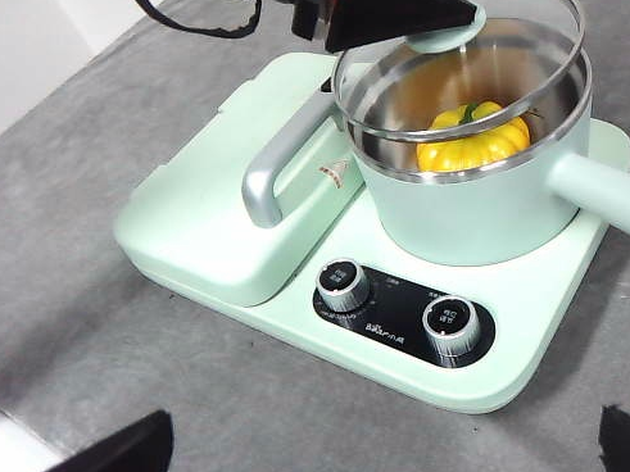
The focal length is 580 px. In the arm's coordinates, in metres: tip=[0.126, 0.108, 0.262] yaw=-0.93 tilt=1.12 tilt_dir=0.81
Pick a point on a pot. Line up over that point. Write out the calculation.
Pot: pixel (477, 195)
Where the gripper would land: below the picture
Offset right in the picture ~ 0.017 m
Offset up in the picture ~ 0.205 m
Picture right, in the arm's axes = (cos(yaw), sin(yaw)) = (cos(-0.93), sin(-0.93)) = (0.598, -0.802)
Picture up, in the arm's axes = (-sin(yaw), cos(yaw)) = (0.802, 0.598)
Move = offset right * picture right + offset up * picture up = 0.017 * (0.598, -0.802) + 0.205 * (0.802, 0.598) = (0.175, 0.109) m
New position = tip + move = (0.126, 0.108) + (0.175, 0.109) = (0.301, 0.217) m
Distance to move = sqrt(0.175**2 + 0.109**2) = 0.206 m
Lined up to begin with (within 0.02 m)? 0.206 >= 0.02, so no
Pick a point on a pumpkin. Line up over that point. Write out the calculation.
Pumpkin: pixel (475, 150)
Where the gripper would land: below the picture
Offset right in the picture ~ 0.021 m
Offset up in the picture ~ 0.234 m
Picture right, in the arm's axes = (cos(yaw), sin(yaw)) = (cos(-0.93), sin(-0.93)) = (0.598, -0.802)
Picture up, in the arm's axes = (-sin(yaw), cos(yaw)) = (0.802, 0.598)
Move = offset right * picture right + offset up * picture up = 0.021 * (0.598, -0.802) + 0.234 * (0.802, 0.598) = (0.200, 0.123) m
New position = tip + move = (0.126, 0.108) + (0.200, 0.123) = (0.326, 0.231) m
Distance to move = sqrt(0.200**2 + 0.123**2) = 0.235 m
Lined up to begin with (within 0.02 m)? 0.235 >= 0.02, so no
